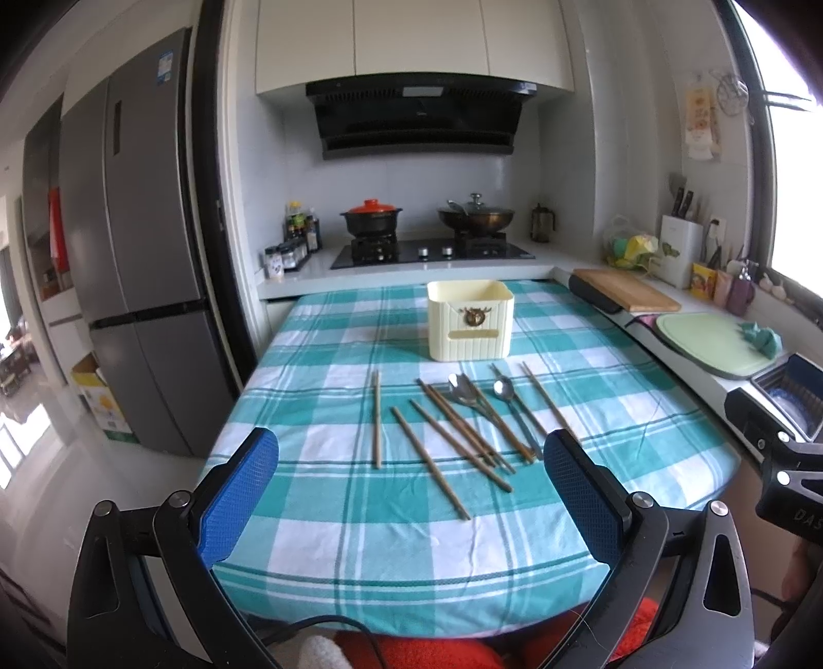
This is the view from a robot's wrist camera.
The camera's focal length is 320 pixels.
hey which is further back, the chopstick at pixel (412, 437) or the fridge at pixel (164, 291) My answer is the fridge.
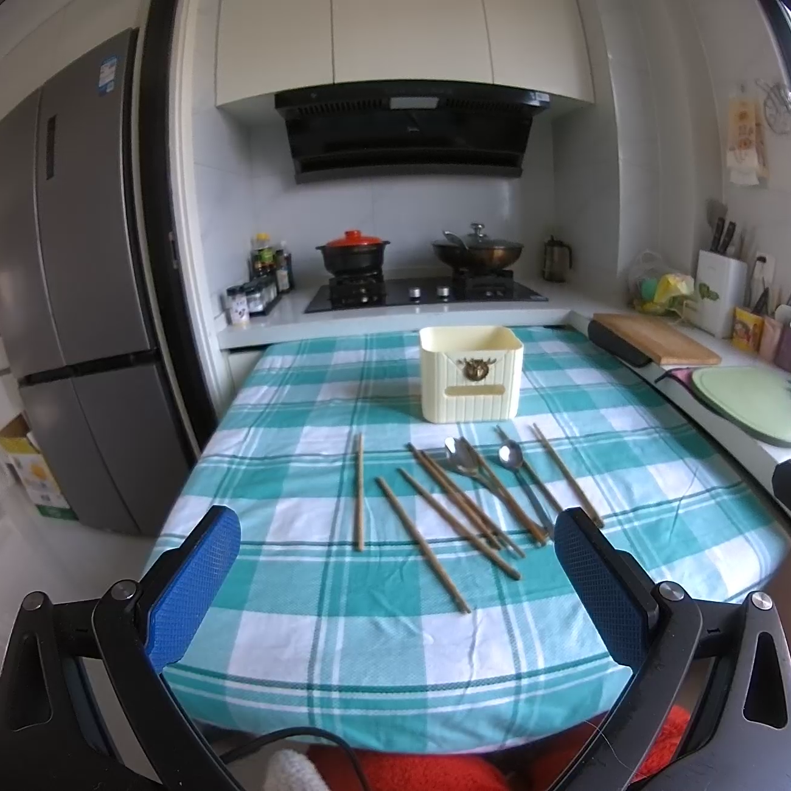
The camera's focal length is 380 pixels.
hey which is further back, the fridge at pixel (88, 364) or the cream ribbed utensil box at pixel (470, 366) My answer is the fridge.
